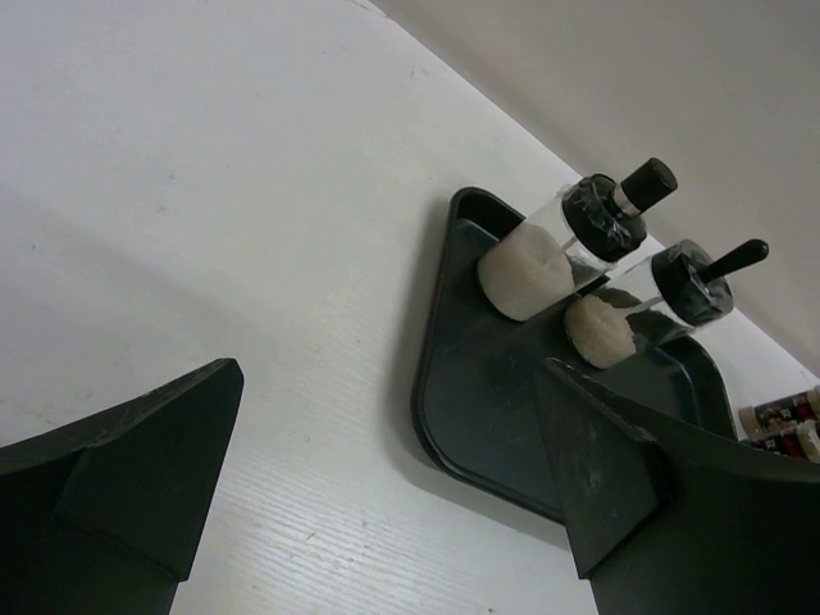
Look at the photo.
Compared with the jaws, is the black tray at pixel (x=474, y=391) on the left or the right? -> Right
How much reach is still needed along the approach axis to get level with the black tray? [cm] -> Approximately 8.9 centimeters
